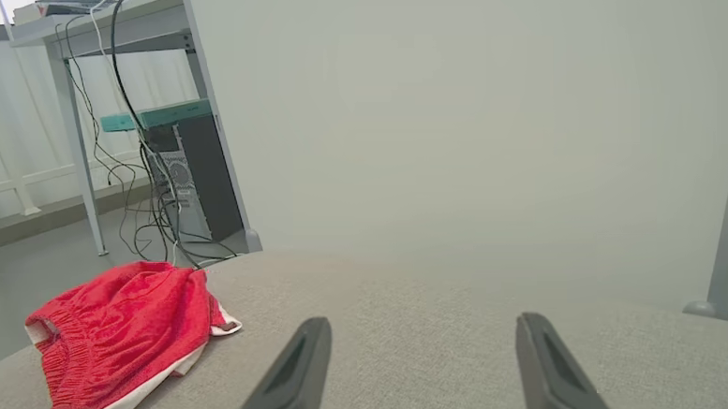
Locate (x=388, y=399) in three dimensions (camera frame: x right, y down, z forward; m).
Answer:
(0.014, 0.120, 0.273)

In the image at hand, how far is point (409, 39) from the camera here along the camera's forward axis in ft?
2.391

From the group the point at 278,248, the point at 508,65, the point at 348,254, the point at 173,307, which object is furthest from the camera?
the point at 278,248

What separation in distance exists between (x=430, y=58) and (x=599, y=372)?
549 mm

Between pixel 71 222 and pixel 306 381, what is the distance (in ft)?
8.217

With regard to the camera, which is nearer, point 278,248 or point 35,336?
point 35,336

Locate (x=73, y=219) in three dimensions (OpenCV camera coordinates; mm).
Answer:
(-1295, 78, 2233)

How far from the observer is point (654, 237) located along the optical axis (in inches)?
22.31

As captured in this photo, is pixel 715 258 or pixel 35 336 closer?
pixel 35 336

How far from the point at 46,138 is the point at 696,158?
2367 millimetres

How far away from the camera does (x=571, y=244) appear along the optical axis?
0.639 m

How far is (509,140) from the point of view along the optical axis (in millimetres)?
666

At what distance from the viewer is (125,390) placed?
0.303 m

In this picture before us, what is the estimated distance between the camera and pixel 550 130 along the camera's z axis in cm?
62.5

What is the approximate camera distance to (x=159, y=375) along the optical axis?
0.321m

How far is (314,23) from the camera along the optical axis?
0.835 meters

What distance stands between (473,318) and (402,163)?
46.6 cm

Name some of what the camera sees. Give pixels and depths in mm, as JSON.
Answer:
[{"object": "garment", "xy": [123, 336], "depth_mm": 348}]
